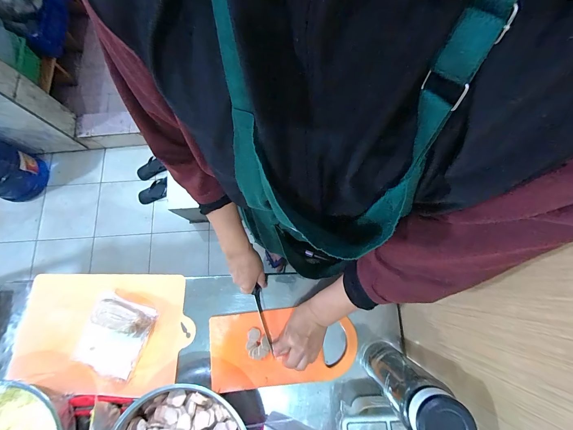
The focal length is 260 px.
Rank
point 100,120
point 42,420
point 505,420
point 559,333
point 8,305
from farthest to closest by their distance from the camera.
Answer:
point 100,120 > point 8,305 > point 42,420 > point 505,420 > point 559,333

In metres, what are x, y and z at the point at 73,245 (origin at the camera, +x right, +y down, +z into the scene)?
(-1.065, 0.152, 1.272)

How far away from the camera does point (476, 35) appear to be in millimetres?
114

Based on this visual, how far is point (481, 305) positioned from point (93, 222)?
159.5cm

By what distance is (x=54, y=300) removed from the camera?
56.1cm

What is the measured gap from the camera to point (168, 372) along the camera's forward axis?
51.7 cm

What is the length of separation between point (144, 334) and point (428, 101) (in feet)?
2.04

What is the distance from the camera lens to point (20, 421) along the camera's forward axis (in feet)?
1.57

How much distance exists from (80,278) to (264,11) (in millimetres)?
676

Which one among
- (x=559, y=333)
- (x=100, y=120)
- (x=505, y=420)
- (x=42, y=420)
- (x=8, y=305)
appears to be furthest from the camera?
(x=100, y=120)

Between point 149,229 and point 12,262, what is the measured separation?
0.62 metres

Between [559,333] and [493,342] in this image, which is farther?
[493,342]

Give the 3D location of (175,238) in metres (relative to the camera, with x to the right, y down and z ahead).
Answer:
(-0.568, 0.118, 1.303)

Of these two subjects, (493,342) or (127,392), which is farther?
(127,392)

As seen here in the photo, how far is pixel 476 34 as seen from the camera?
0.11 meters

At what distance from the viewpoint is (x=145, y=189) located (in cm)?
135.5

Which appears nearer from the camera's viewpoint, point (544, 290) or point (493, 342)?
point (544, 290)

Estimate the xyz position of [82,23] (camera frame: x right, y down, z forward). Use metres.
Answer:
(-1.189, -1.114, 1.483)

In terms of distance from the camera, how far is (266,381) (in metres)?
0.51

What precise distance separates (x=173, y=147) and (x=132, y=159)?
4.522ft

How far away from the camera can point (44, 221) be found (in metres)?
1.30

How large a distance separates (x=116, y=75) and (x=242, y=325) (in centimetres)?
47.1

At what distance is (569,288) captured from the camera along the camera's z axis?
0.22m
